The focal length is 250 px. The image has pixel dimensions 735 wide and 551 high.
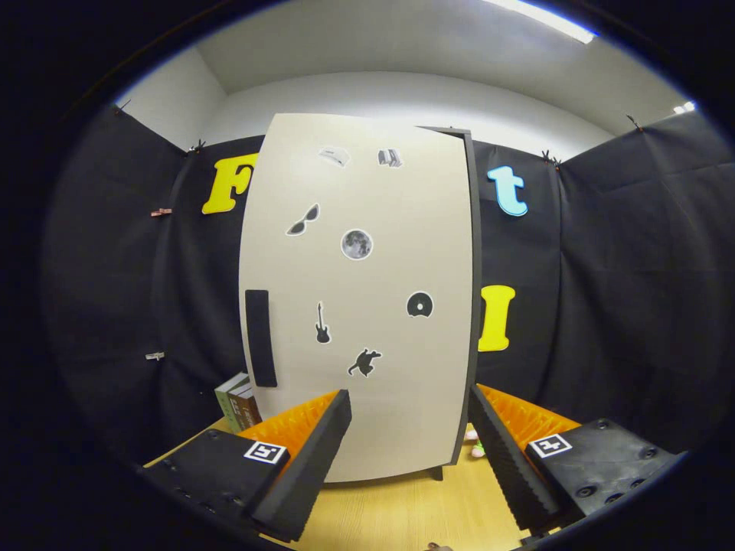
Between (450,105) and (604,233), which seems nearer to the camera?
(604,233)

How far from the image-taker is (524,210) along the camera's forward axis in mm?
887

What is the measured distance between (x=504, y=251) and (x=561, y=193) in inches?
20.57

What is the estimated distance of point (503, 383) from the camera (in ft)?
2.784

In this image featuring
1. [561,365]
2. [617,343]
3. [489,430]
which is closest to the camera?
[489,430]

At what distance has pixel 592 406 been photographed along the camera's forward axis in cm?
57.6

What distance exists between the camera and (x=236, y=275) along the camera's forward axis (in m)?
0.807

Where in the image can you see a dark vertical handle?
[260, 337]

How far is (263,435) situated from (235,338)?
0.850m

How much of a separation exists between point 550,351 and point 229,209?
59.55 inches

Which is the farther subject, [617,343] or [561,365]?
[561,365]

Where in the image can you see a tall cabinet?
[362, 305]

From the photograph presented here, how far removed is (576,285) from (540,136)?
918 mm

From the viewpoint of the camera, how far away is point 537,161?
0.904m

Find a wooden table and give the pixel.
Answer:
(408, 512)

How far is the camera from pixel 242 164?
0.840m

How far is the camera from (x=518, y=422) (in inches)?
3.12

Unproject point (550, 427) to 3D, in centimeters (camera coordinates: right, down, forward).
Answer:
(7.4, 7.4, 6.5)

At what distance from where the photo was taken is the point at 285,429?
9.1cm

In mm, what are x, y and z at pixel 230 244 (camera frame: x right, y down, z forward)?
(-504, -131, 813)
